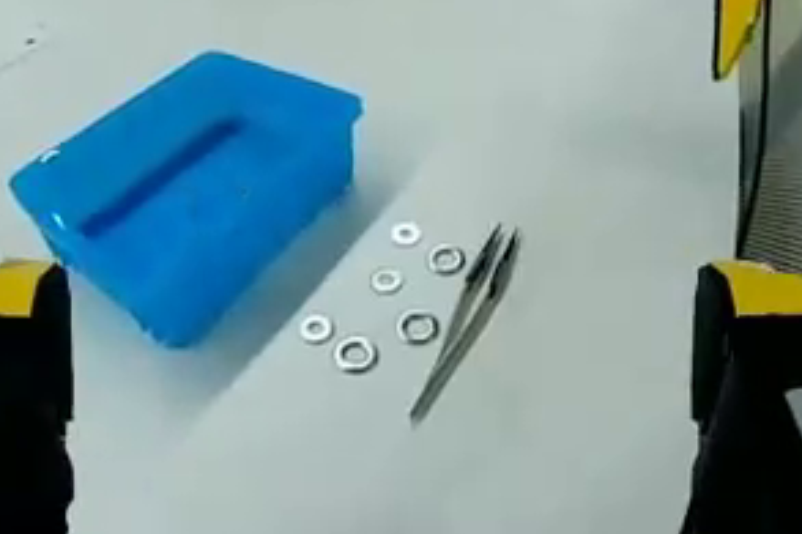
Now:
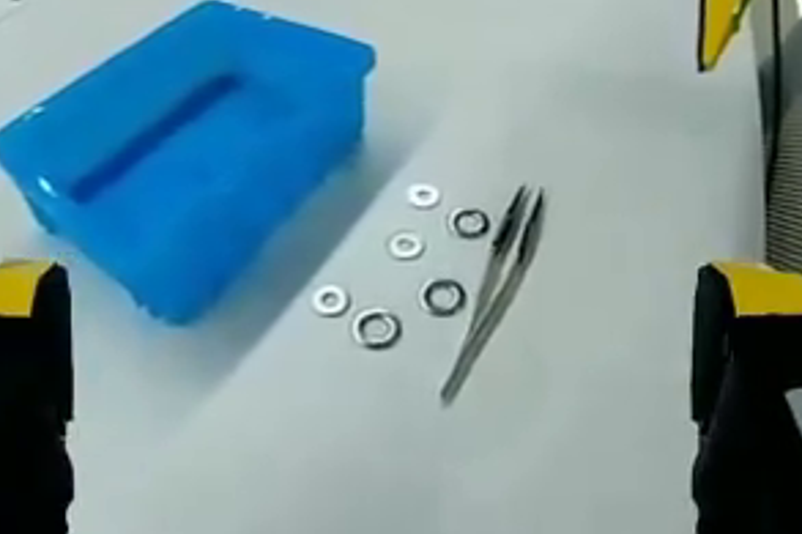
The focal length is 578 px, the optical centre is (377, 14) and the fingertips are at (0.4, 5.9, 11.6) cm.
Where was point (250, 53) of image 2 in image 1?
[249, 101]
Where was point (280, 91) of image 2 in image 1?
[276, 137]
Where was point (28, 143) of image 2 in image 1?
[45, 183]
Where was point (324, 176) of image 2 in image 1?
[315, 216]
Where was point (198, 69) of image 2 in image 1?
[201, 116]
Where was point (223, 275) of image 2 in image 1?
[220, 304]
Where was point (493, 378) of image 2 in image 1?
[463, 401]
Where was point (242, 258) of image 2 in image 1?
[237, 290]
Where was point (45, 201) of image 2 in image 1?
[58, 235]
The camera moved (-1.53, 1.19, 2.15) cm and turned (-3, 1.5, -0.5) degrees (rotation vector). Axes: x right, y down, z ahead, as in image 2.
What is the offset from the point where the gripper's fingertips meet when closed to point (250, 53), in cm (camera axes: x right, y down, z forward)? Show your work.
Same point in image 1: (249, 101)
Lens distortion: small
With the camera's turn undone = (249, 101) rotated by (3, -1.5, 0.5) degrees = (233, 70)
Parallax in x = 233 - 250 = -17 px
Pixels from centre = 233 - 377 = -144 px
Depth = (focal length × move right - pixels from centre × move ahead) / parallax = (578 × (-1.53) - (-144) × 2.15) / (-17) = (-884.34 - (-309.6)) / (-17) = -574.74 / (-17) = 33.8 cm
Right of the camera ≈ -7.6 cm
Down from the camera ≈ 2.3 cm
Offset = (right, down, depth) - fingertips = (-7.6, 2.3, 33.8) - (0.4, 5.9, 11.6) = (-8.0, -3.6, 22.2) cm
Would the fingertips close on that exact spot? no
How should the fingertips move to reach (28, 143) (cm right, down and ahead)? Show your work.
Same point in image 1: (45, 183)
Lens distortion: too large to triangulate
Depth ≈ 23.9 cm
Right of the camera ≈ -17.0 cm
Down from the camera ≈ 6.3 cm
Offset = (right, down, depth) - fingertips = (-17.0, 6.3, 23.9) - (0.4, 5.9, 11.6) = (-17.4, 0.4, 12.3) cm
Would the fingertips close on that exact spot? no
